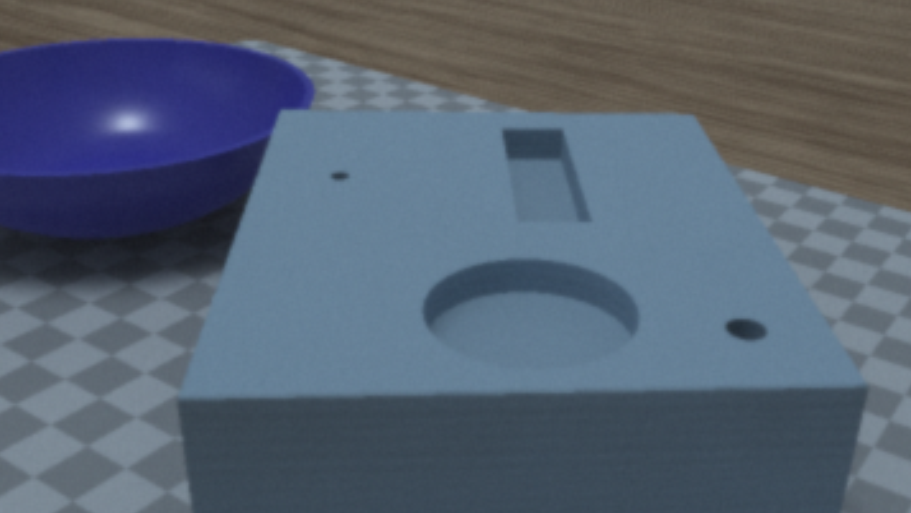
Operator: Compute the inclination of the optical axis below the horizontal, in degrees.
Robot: 28
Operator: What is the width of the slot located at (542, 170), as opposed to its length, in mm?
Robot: 18
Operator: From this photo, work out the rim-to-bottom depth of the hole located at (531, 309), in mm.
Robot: 9
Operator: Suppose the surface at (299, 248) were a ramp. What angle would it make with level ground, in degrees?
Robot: 0
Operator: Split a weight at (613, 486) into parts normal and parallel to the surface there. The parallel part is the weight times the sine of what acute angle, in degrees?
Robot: 90
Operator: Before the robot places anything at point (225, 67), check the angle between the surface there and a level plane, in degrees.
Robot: 66
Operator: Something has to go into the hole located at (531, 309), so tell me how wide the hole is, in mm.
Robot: 44
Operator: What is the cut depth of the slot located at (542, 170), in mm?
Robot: 10
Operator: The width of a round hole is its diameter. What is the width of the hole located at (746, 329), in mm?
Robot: 8
